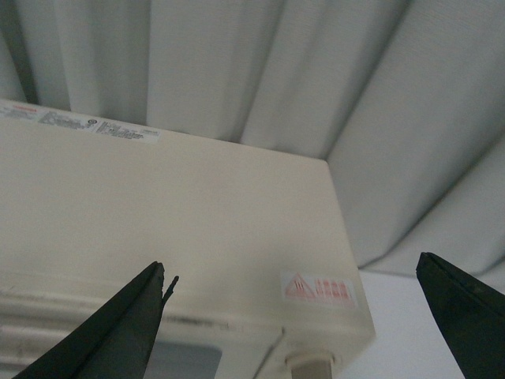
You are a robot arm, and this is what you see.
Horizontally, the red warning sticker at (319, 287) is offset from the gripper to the right.
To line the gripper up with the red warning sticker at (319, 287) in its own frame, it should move 4cm to the right and 10cm down.
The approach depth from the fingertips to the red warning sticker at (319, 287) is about 8cm.
